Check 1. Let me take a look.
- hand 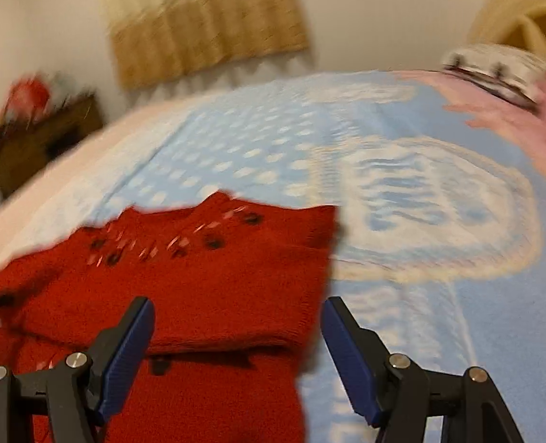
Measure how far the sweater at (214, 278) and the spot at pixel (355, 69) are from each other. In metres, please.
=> 2.12 m.
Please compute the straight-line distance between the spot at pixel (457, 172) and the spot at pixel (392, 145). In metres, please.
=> 0.13 m.
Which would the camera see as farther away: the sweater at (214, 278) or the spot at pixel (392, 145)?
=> The spot at pixel (392, 145).
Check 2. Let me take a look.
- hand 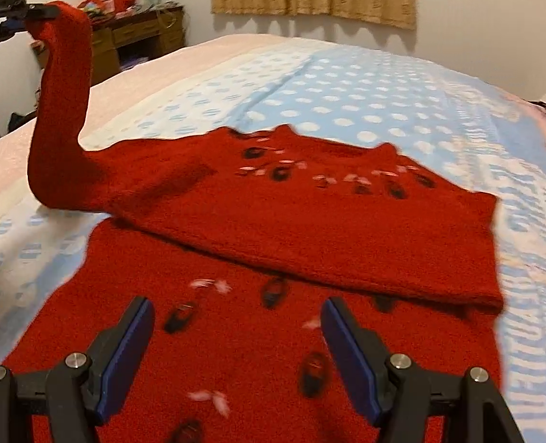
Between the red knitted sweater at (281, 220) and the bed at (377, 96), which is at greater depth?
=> The bed.
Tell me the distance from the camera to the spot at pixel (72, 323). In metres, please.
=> 0.18 m.
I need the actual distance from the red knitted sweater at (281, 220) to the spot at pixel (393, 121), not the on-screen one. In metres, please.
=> 0.34 m.
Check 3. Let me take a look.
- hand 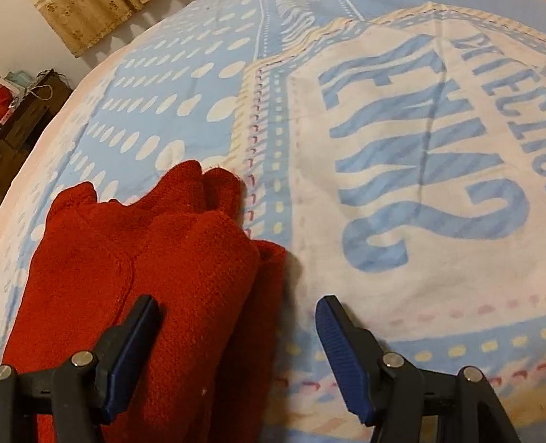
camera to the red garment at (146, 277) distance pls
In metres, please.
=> 0.12 m.
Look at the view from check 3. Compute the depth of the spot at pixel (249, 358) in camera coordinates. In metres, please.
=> 0.11 m.
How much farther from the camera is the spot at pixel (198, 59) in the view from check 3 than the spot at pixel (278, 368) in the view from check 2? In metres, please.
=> 0.18 m.
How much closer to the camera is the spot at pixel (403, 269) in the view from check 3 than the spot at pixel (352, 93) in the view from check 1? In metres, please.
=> 0.68 m.
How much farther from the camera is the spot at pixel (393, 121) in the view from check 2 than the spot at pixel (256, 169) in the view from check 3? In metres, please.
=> 0.28 m.
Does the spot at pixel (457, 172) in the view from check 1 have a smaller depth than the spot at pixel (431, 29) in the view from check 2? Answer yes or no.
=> Yes.
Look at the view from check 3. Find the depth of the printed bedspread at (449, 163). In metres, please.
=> 0.13 m.
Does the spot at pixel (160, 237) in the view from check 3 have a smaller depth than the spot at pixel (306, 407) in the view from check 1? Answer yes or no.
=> Yes.
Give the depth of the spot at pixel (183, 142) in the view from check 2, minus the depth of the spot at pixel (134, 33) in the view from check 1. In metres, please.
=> -1.44 m.
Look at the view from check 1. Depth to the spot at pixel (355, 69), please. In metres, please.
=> 1.90 m.
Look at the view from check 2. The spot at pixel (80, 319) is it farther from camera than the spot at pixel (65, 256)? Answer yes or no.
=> No.
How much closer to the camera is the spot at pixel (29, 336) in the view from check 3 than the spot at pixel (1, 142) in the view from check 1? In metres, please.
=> 1.12 m.
